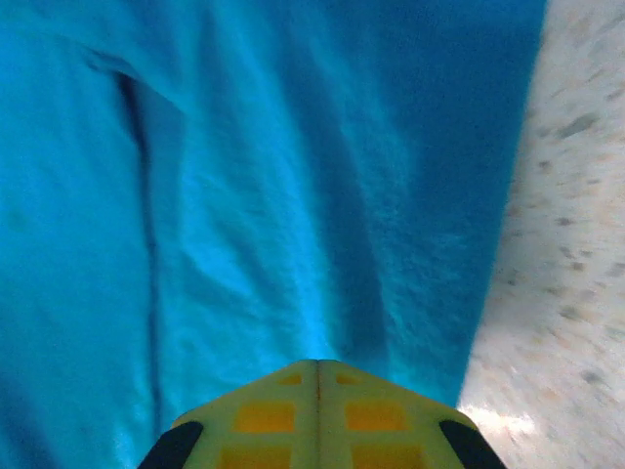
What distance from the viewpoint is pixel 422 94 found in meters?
0.092

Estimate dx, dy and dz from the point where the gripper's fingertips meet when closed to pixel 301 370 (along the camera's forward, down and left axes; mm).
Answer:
(-10, -6, 4)

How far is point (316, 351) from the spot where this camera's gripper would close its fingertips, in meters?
0.024

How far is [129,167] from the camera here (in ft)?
0.430

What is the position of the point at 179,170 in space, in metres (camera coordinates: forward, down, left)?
(0.123, -0.022, 0.043)

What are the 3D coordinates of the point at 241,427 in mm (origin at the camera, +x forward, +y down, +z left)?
(67, 33, 13)

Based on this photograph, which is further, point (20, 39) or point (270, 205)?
point (20, 39)

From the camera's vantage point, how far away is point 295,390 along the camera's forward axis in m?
0.075

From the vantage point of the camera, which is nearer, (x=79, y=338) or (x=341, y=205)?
(x=341, y=205)

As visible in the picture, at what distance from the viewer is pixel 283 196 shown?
111 millimetres

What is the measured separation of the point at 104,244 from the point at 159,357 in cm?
4.8

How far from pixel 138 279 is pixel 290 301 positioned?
6.3cm

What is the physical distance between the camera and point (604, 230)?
0.277 ft

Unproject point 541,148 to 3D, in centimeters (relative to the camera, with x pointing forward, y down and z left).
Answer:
(8.6, -2.1, -5.2)

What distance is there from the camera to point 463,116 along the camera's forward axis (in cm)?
9.0

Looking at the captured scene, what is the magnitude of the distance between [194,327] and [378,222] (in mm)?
76

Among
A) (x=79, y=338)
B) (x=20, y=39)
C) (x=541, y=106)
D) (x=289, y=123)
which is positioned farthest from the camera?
(x=79, y=338)

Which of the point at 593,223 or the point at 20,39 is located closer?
the point at 593,223

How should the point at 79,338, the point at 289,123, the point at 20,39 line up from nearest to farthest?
the point at 289,123 < the point at 20,39 < the point at 79,338

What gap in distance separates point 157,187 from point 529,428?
133 millimetres

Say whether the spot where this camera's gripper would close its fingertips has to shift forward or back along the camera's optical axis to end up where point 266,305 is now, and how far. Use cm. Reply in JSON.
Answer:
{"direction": "forward", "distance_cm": 2.9}

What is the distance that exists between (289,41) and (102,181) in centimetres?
8.5

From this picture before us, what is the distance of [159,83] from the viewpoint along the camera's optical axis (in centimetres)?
11.7

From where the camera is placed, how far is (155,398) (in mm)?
155

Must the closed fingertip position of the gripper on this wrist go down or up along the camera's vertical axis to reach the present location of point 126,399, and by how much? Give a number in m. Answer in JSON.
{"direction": "down", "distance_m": 0.034}

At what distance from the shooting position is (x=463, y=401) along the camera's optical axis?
107mm

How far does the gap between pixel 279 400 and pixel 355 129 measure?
68mm
